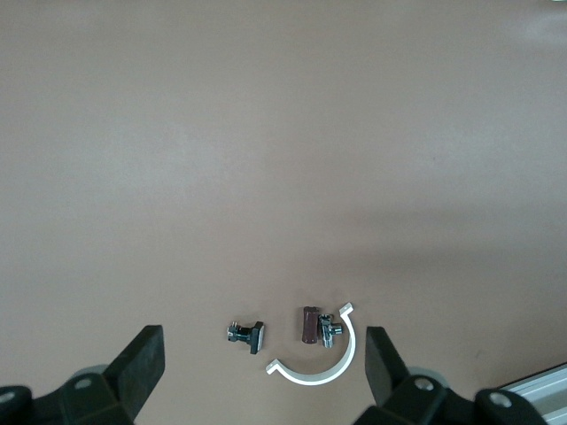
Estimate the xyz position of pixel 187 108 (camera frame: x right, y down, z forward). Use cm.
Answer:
(-17.5, -19.1, 60.6)

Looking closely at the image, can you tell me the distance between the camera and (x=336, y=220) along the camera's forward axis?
62.7cm

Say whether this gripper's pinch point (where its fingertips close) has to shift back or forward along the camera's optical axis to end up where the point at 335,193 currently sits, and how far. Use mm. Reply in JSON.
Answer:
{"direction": "forward", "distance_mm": 459}

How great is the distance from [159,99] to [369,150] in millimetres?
384

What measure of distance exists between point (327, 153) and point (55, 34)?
51.8cm

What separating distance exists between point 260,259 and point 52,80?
1.593 ft

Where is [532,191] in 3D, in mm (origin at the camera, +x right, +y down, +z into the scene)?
(450, -45, 624)

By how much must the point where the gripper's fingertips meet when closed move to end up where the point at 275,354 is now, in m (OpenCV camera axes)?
(-0.011, 0.201, 0.486)

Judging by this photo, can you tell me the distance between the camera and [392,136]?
61.4 cm

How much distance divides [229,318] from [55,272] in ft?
1.094

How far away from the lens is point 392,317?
2.115 ft

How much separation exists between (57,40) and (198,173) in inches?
13.15

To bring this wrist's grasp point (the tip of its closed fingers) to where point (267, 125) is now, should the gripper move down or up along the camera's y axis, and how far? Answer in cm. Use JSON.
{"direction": "up", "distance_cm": 22.4}

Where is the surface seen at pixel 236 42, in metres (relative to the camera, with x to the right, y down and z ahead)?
(-0.086, -0.304, 0.596)

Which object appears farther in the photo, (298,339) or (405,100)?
(298,339)

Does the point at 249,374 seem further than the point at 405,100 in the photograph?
Yes

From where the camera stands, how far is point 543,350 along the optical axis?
65.4 centimetres

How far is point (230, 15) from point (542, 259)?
720mm

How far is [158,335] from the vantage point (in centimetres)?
14.6

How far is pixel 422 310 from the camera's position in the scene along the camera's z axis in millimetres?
644

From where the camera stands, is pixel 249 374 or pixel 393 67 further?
pixel 249 374

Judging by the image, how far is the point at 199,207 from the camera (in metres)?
0.624

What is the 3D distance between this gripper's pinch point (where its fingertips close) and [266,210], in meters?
0.467

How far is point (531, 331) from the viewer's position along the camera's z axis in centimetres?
65.0

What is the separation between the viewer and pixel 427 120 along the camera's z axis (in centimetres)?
61.1
